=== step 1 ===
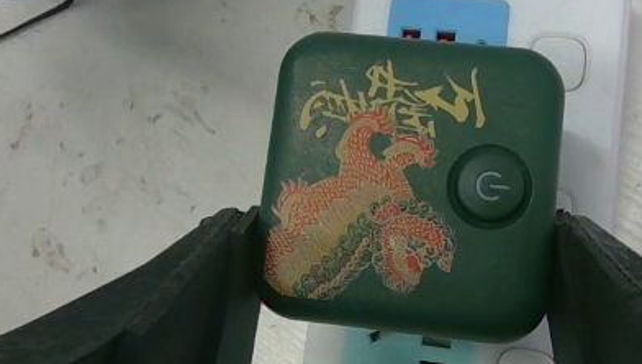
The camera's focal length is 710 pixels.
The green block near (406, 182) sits thirteen centimetres from the camera.
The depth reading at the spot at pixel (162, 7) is twenty-eight centimetres.
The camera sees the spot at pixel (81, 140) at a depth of twenty-eight centimetres.
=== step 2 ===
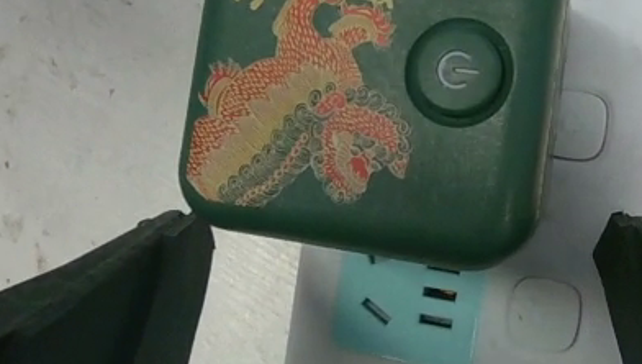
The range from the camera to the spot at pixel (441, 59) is ten centimetres.
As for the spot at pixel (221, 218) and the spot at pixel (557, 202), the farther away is the spot at pixel (557, 202).
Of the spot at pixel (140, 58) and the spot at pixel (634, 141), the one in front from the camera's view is the spot at pixel (634, 141).
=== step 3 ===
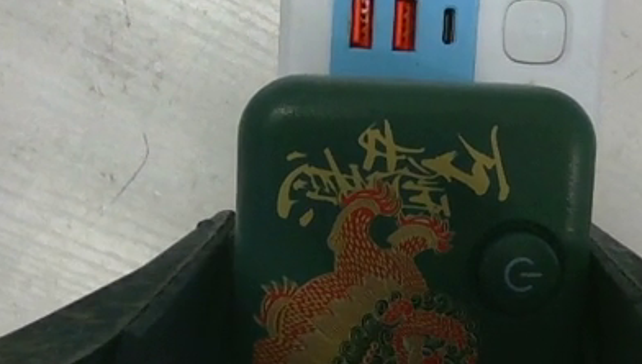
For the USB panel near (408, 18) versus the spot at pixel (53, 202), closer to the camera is the USB panel near (408, 18).
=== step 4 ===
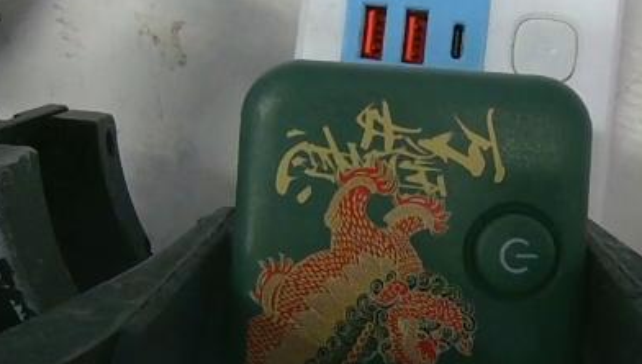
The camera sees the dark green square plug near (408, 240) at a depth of eleven centimetres.
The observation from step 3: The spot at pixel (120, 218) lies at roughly twenty centimetres from the camera.
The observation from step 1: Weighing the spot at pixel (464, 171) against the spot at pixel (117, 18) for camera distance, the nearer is the spot at pixel (464, 171).
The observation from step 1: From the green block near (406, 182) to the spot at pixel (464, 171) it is one centimetre.
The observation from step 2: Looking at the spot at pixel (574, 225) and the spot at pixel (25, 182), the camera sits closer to the spot at pixel (574, 225).
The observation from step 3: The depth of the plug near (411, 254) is eleven centimetres.
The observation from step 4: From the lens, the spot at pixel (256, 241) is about eleven centimetres away.
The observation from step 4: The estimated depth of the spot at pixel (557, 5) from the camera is eighteen centimetres.
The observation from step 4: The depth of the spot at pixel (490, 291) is eleven centimetres.
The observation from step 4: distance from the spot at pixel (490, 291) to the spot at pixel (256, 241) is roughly four centimetres
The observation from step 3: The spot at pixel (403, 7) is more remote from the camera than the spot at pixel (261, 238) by five centimetres.
